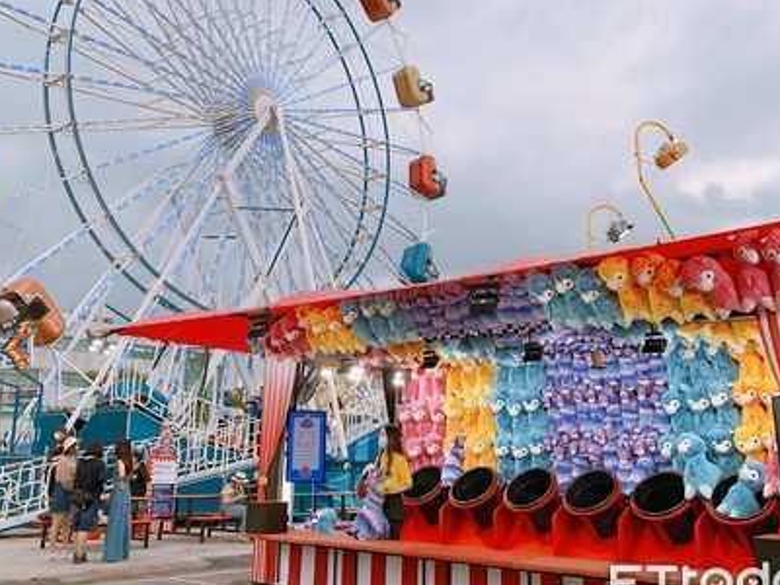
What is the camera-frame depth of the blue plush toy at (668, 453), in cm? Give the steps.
Opposite edges: (670, 431), (674, 470)
Physical size across the line of sight ≈ 37.8 cm
Apparent size = √((674 − 670)² + (470 − 431)²) = 39 px
Focal length ≈ 870 px
Distance from the camera = focal length × physical size / apparent size = 870 × 37.8 / 39 = 843.2 cm
